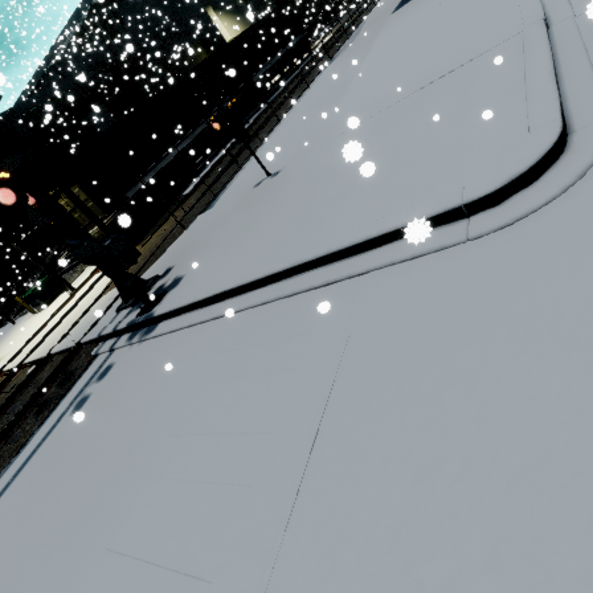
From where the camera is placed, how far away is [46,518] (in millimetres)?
5901

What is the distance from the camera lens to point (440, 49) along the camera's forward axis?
10593mm

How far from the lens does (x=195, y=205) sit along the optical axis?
1527cm

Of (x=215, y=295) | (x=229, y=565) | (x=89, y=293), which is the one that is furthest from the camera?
(x=89, y=293)

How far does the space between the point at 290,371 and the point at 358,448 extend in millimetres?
1552

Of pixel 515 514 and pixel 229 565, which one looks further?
pixel 229 565

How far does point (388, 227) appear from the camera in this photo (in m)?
5.46

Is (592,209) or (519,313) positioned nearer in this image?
(519,313)

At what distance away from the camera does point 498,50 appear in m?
7.95

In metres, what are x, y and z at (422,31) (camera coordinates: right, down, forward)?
(3.98, -8.40, 13.58)

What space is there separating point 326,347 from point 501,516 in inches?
102

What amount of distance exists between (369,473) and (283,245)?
4627 millimetres

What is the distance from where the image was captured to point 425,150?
6651mm

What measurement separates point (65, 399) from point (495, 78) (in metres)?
10.5

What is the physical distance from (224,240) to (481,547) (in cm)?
834

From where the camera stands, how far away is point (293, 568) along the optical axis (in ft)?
10.3

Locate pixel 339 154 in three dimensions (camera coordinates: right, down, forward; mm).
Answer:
(925, -3104, 9294)

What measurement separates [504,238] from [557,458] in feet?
8.03

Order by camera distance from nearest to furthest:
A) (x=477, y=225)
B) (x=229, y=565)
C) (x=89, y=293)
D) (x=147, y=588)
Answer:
(x=229, y=565) → (x=147, y=588) → (x=477, y=225) → (x=89, y=293)

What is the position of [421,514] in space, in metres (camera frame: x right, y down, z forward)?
(0.84, 1.47, 2.88)

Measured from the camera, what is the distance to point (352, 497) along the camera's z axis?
328cm

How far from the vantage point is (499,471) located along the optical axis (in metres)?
2.79

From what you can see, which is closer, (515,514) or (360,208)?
(515,514)
